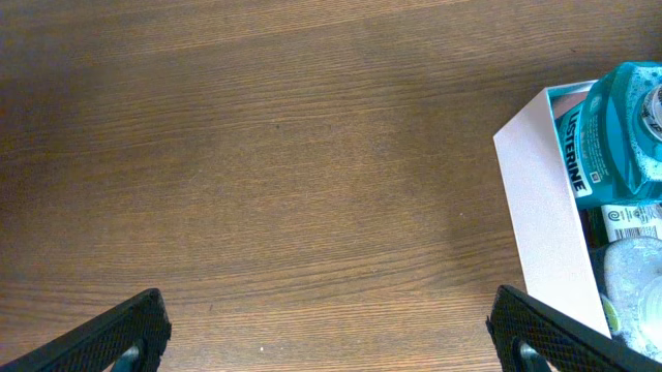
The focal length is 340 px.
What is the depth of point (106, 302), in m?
0.321
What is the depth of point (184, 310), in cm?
31.1
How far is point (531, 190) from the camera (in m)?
0.253
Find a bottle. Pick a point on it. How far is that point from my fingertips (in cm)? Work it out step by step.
Where the fingertips would meet: pixel (328, 305), depth: about 9.5 cm
Bottle: pixel (610, 129), depth: about 17.9 cm
Ahead = object depth - fingertip depth = 17.9 - 9.5 = 8.4 cm
Right of the fingertips: about 15.2 cm
Down from the fingertips: about -6.5 cm
Total distance = sqrt(ahead^2 + right^2 + down^2) = sqrt(8.4^2 + 15.2^2 + (-6.5)^2) = 18.5 cm
